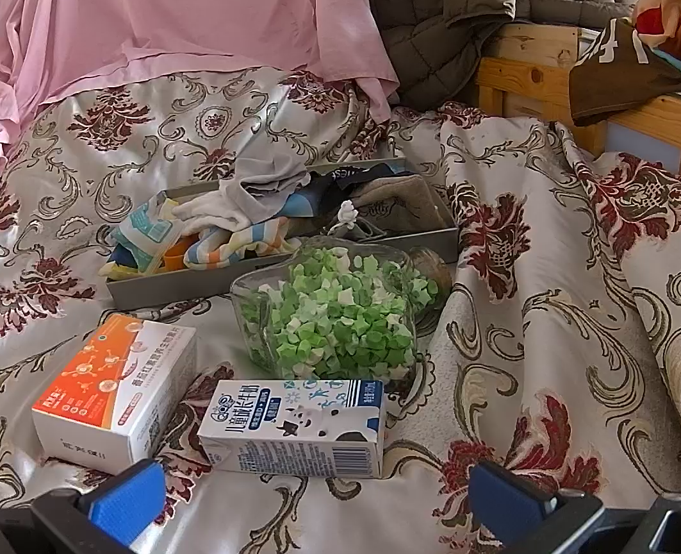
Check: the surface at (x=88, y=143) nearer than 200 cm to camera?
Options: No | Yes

Yes

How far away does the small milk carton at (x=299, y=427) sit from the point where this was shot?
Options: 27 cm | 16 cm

27 cm

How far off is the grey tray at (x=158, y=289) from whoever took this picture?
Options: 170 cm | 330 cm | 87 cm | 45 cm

45 cm

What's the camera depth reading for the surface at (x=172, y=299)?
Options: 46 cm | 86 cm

46 cm

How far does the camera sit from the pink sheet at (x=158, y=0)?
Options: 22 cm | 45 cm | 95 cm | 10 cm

95 cm

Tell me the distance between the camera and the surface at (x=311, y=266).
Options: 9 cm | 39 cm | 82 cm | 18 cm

39 cm

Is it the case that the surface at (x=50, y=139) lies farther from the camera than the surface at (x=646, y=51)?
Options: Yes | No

Yes

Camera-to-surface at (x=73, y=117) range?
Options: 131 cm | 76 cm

76 cm

